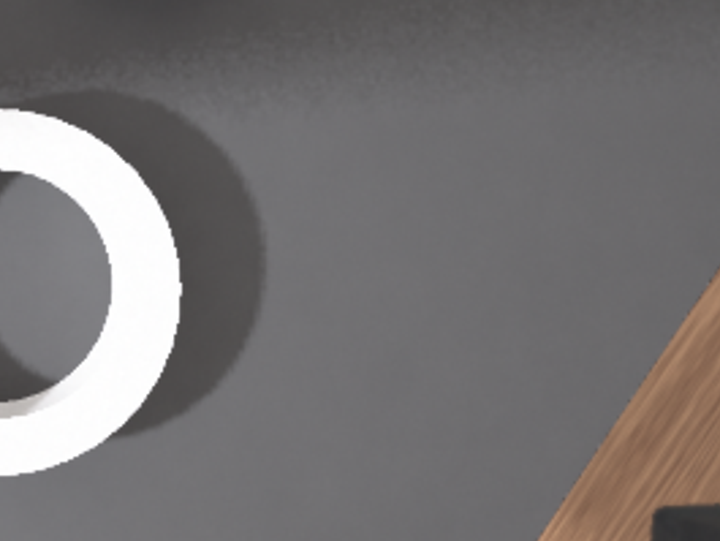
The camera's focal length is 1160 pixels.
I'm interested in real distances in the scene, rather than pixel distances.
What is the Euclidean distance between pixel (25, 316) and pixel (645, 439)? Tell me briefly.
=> Straight line: 1190 millimetres.
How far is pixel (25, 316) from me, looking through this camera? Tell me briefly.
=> It's about 366 millimetres away.
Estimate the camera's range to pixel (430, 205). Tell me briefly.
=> 412 millimetres.
